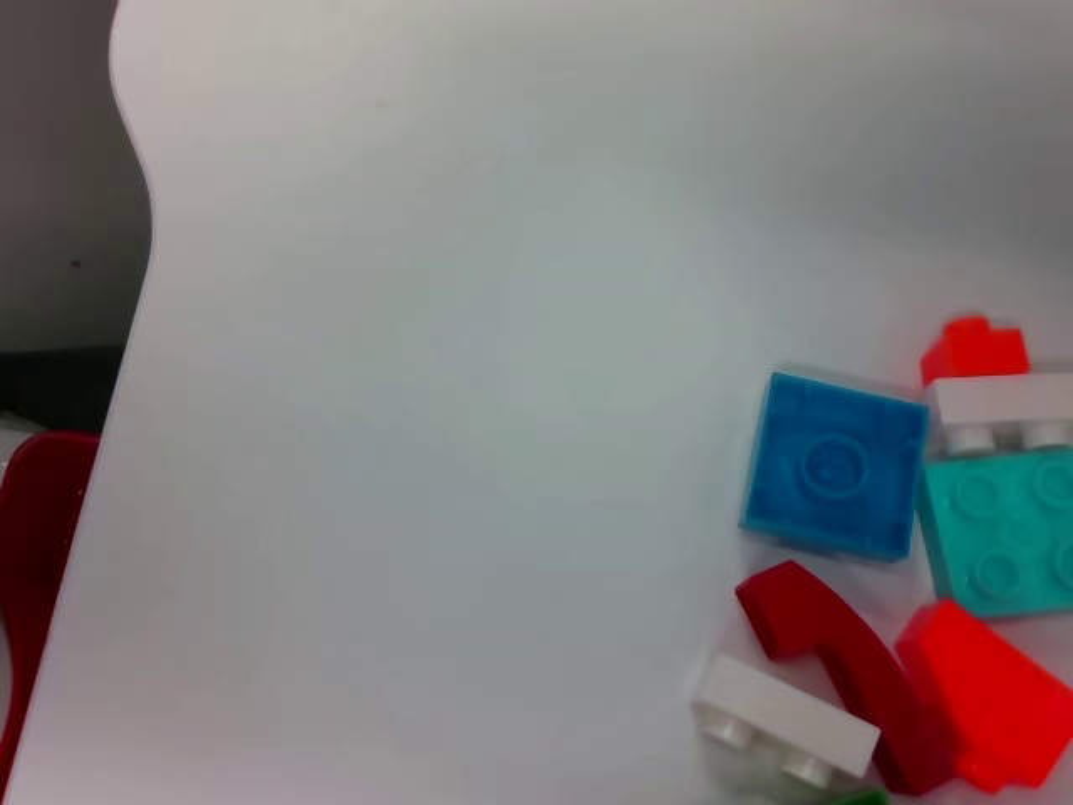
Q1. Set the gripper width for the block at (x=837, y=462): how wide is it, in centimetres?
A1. 3.2 centimetres

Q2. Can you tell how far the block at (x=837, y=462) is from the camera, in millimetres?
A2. 204 millimetres

